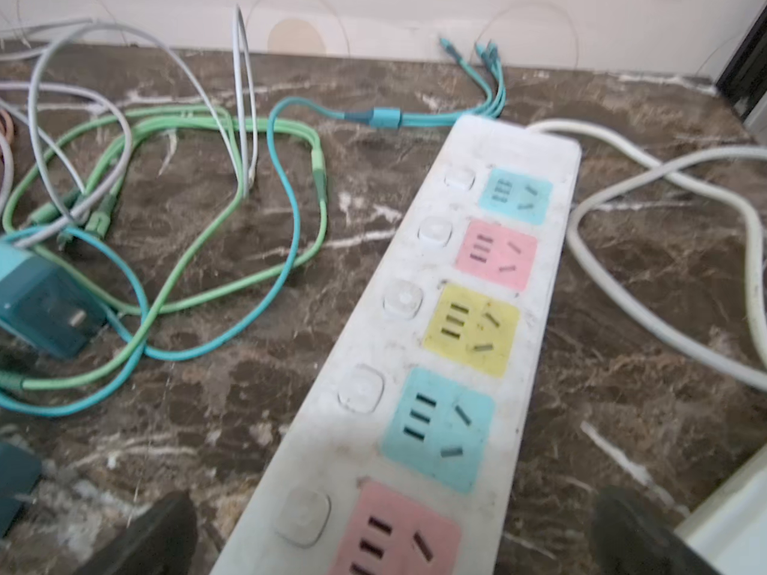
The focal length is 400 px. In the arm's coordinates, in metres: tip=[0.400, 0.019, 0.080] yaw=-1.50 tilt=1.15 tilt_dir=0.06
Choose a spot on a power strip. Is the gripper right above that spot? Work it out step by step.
Power strip: at (360, 551)
Going straight down, the gripper lands at: (388, 540)
Gap right in the picture ≈ -0.008 m
Gap up in the picture ≈ -0.002 m
Picture right, in the arm's axes = (cos(yaw), sin(yaw)) = (cos(-1.50), sin(-1.50)) = (0.071, -0.997)
Picture up, in the arm's axes = (-sin(yaw), cos(yaw)) = (0.997, 0.071)
Move = gap right · picture right + gap up · picture up = -0.008 · (0.071, -0.997) + (-0.002) · (0.997, 0.071) = (-0.003, 0.008) m
New position = tip + move = (0.400, 0.019) + (-0.003, 0.008) = (0.397, 0.027) m
Length of the move = √((-0.003)² + 0.008²) = 0.009 m
Lined up (within 0.02 m)? 0.009 < 0.02, so yes
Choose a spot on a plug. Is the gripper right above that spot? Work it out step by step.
Plug: at (12, 284)
Going straight down, the gripper lands at: (388, 540)
Gap right in the picture ≈ -0.152 m
Gap up in the picture ≈ 0.081 m
Picture right, in the arm's axes = (cos(yaw), sin(yaw)) = (cos(-1.50), sin(-1.50)) = (0.071, -0.997)
Picture up, in the arm's axes = (-sin(yaw), cos(yaw)) = (0.997, 0.071)
Move = gap right · picture right + gap up · picture up = -0.152 · (0.071, -0.997) + 0.081 · (0.997, 0.071) = (0.070, 0.157) m
New position = tip + move = (0.400, 0.019) + (0.070, 0.157) = (0.470, 0.176) m
Length of the move = √(0.070² + 0.157²) = 0.172 m
Lined up (within 0.02 m)? 0.172 ≥ 0.02, so no
